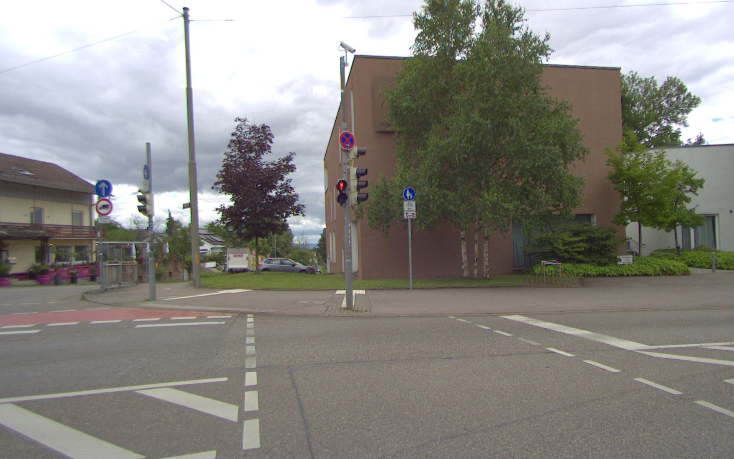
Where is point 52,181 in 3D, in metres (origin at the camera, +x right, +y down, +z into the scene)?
(-26.04, -3.80, 34.63)

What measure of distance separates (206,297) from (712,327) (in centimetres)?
1135

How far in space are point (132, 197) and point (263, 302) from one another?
4.74 meters

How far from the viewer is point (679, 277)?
16.2 meters

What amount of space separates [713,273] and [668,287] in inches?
251

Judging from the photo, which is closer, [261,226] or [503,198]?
[503,198]

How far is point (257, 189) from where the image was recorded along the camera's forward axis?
2158cm

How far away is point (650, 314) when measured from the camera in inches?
331

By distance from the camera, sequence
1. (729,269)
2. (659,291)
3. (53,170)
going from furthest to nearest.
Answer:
1. (53,170)
2. (729,269)
3. (659,291)

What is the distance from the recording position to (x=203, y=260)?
65338 mm

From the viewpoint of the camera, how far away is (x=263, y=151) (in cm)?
2185

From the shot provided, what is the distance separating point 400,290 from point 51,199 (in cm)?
3713

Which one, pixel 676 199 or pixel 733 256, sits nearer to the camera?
pixel 733 256

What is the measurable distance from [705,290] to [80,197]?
4587cm

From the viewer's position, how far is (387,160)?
19290mm

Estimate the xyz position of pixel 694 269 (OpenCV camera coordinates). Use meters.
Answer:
(15.15, 1.77, 18.78)

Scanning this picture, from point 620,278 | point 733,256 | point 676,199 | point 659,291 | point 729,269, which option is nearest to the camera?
point 659,291

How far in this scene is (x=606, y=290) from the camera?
497 inches

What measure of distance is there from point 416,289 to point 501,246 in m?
9.02

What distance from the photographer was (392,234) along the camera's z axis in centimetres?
1926

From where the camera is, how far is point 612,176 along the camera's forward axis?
20169 millimetres

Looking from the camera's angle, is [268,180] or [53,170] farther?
[53,170]

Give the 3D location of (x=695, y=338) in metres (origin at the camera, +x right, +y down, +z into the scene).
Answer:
(5.05, 1.60, 6.23)
